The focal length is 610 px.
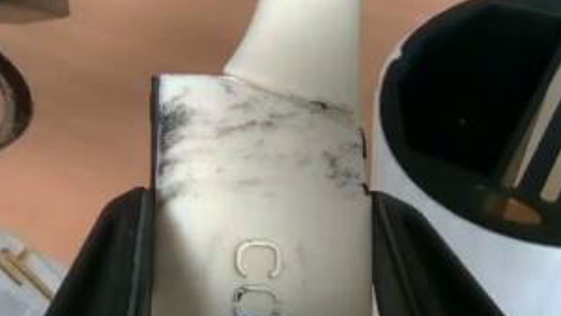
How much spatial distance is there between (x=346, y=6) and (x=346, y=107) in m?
0.025

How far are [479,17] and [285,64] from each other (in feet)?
0.579

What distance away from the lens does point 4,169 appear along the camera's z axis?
575 millimetres

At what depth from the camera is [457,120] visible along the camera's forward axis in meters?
0.299

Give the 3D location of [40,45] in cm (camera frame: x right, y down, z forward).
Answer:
(-28.0, -13.0, 70.0)

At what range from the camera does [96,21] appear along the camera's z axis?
717mm

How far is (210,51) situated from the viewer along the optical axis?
25.63 inches

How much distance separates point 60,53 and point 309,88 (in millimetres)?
617

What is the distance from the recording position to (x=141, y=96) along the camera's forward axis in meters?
0.620

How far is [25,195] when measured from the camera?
55.2cm

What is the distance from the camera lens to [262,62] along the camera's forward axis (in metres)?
0.136

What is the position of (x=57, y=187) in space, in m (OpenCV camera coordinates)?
(-0.209, 0.027, 0.552)

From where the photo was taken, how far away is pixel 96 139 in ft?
1.930

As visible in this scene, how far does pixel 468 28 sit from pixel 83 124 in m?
0.424

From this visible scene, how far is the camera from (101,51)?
67.8 cm

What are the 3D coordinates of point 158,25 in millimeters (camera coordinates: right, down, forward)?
(-139, -148, 694)
